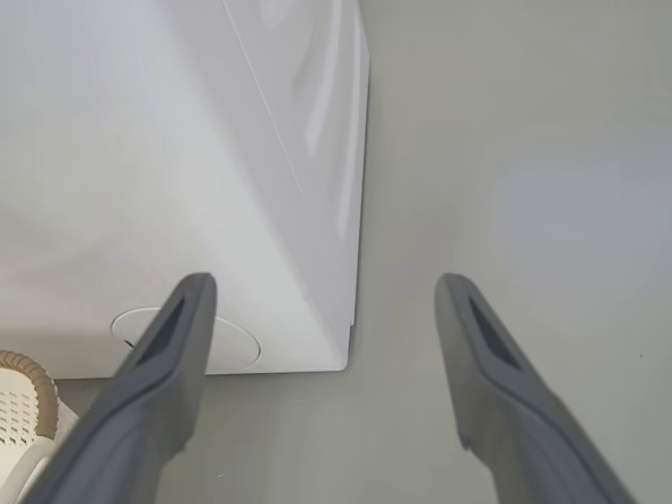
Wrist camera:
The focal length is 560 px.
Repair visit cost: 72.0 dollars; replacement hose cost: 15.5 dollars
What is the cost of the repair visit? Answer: The repair visit costs 72.0 dollars.
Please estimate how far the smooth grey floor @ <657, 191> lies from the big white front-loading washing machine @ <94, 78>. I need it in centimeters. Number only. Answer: 44.6
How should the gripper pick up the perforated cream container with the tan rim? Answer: Grip it gently by its rim and lift it slowly, keeping it level.
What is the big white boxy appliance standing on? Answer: The grey floor
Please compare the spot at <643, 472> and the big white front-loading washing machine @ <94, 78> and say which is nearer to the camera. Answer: big white front-loading washing machine @ <94, 78>
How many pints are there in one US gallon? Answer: There are 8 pints in one US gallon.
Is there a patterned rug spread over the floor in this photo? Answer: No, the floor is bare.
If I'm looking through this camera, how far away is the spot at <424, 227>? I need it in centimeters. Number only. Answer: 50.9
